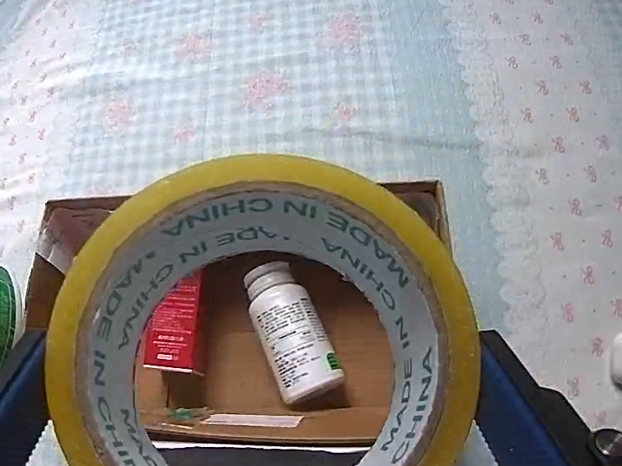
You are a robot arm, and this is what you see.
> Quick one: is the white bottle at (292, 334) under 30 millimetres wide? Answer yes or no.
No
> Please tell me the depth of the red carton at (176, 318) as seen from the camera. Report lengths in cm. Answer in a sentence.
Measured from the camera, the red carton at (176, 318) is 39.3 centimetres away.
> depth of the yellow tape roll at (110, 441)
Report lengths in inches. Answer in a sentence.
Measured from the camera, the yellow tape roll at (110, 441) is 3.7 inches away.
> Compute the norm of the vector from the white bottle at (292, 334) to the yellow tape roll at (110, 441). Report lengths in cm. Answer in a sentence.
The segment joining the white bottle at (292, 334) and the yellow tape roll at (110, 441) has a length of 27.5 centimetres.
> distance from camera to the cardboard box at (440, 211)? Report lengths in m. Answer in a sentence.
The z-distance from the camera to the cardboard box at (440, 211) is 0.315 metres.
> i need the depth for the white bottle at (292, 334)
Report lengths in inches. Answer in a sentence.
The camera sees the white bottle at (292, 334) at a depth of 14.1 inches.
